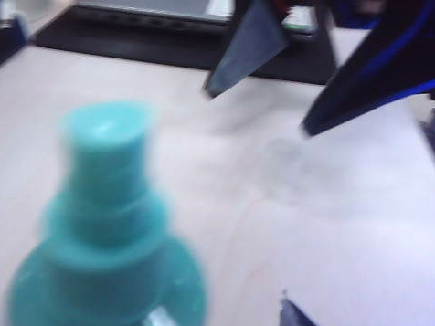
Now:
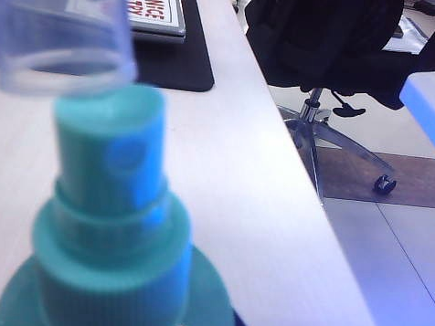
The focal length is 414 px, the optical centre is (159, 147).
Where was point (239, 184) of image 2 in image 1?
[366, 166]
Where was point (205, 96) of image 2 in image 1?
hidden
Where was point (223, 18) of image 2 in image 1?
hidden
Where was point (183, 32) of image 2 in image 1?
[310, 31]
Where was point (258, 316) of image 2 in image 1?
[382, 270]
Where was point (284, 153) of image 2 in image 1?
[412, 143]
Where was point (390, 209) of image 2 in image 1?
out of view
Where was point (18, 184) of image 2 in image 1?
[173, 151]
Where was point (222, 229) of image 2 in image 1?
[349, 200]
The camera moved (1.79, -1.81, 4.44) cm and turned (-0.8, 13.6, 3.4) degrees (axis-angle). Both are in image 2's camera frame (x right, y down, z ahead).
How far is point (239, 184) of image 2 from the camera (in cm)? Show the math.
Match in image 1: (366, 166)
Lens distortion: small
With the camera's turn undone = (366, 166) rotated by (0.8, -13.6, -3.4) degrees = (255, 150)
Disparity in y = 150 − 184 = -34 px
Pixels from centre = 150 − 147 = 3 px
Depth = (focal length × move down − pixels from centre × move ahead) / disparity = (414 × (-1.81) − 3 × 4.44) / (-34) = (-749.34 − 13.32) / (-34) = -762.66 / (-34) = 22.4 cm
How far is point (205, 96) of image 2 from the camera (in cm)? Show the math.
Match in image 1: hidden, so can't triangulate
Estimated depth ≈ 29.9 cm
